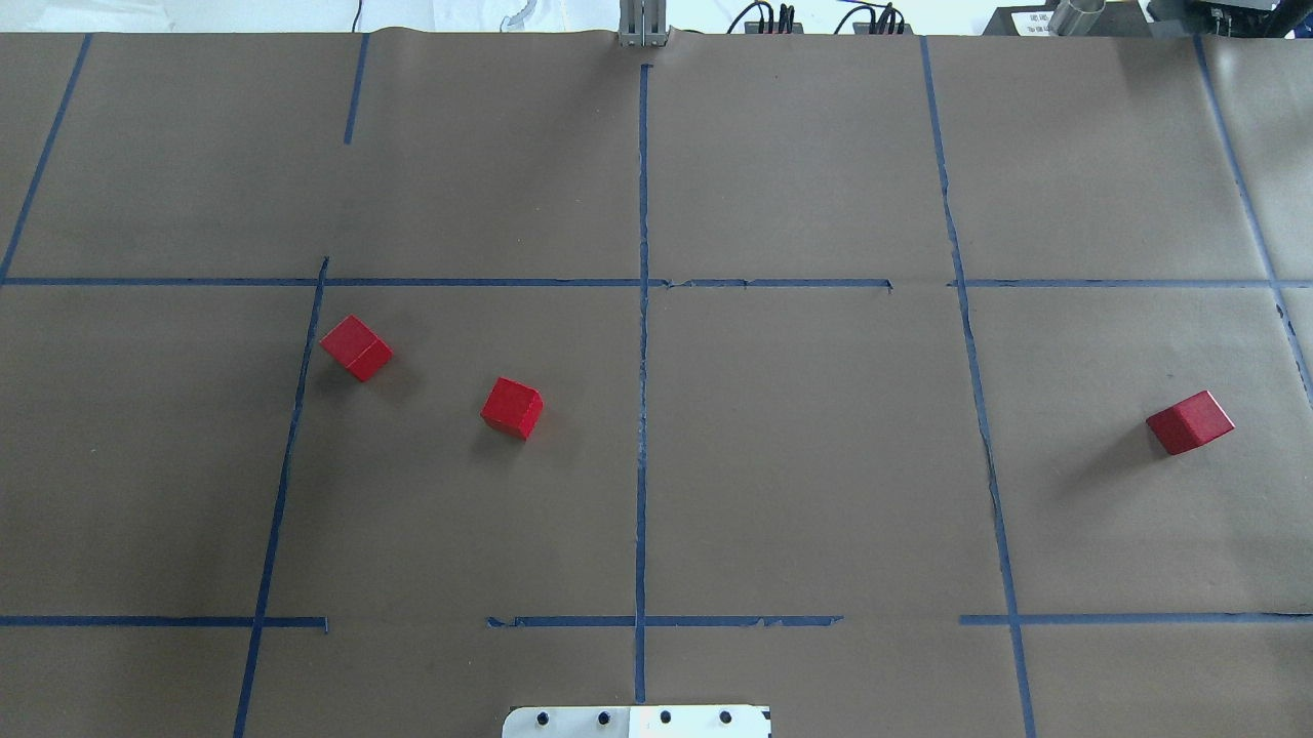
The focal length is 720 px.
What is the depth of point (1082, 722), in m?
0.729
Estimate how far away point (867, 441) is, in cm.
82.6
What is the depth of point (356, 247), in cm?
91.4
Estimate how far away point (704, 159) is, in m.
0.971
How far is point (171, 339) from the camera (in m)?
0.862
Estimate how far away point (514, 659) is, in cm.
74.2
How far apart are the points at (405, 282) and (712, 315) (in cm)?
38.5
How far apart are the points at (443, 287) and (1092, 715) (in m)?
0.860
